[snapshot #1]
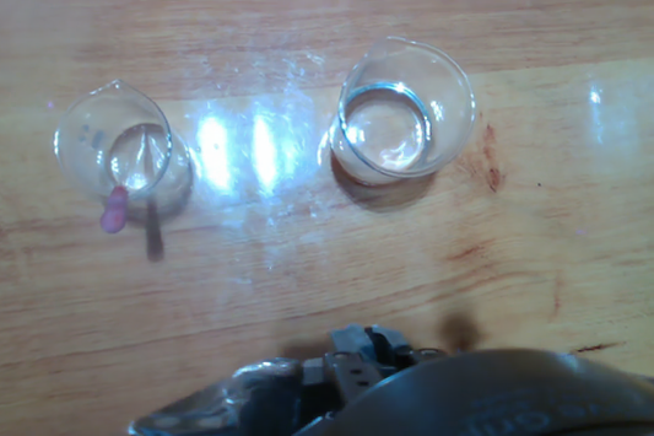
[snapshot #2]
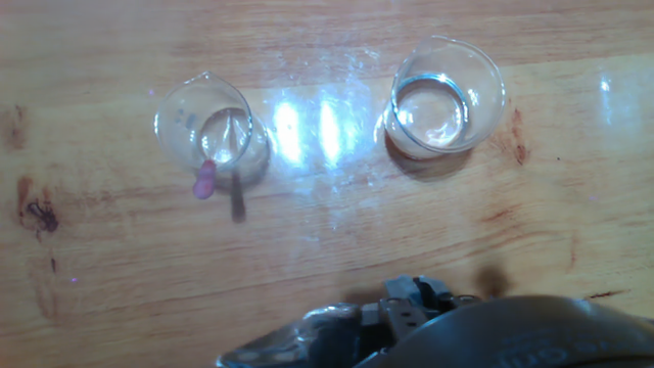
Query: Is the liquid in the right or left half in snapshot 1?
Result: left
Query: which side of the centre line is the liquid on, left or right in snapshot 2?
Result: left
